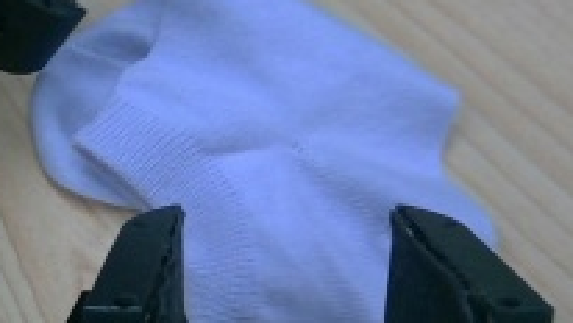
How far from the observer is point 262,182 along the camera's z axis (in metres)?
0.14

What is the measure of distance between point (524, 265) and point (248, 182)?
0.07 meters

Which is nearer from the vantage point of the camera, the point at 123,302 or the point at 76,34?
the point at 123,302

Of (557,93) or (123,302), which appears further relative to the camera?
(557,93)

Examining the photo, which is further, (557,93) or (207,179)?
(557,93)

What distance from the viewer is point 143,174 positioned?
138 millimetres

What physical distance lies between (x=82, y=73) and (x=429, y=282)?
0.386ft

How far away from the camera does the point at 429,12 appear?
0.20 meters

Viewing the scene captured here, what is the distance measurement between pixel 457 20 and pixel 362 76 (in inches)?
2.15

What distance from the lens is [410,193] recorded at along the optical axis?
0.14 metres

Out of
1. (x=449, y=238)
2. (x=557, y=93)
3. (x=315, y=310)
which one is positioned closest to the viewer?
(x=449, y=238)

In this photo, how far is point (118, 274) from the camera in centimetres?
7.6

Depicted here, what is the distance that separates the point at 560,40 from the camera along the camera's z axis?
19.0 cm

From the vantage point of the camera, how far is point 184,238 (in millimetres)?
134

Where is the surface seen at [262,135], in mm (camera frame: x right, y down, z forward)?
(-6, -6, 145)

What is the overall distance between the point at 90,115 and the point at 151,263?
0.291 ft

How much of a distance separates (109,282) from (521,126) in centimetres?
13.0

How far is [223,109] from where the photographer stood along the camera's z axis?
14.8 centimetres

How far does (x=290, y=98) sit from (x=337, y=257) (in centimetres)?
4.1

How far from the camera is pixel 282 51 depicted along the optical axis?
0.507 ft

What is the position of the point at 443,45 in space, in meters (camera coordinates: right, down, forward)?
(0.046, -0.034, 0.187)

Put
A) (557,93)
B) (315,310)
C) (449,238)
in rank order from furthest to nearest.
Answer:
(557,93) > (315,310) > (449,238)

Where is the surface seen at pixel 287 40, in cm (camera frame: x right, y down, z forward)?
(0.0, -3.0, 15.6)
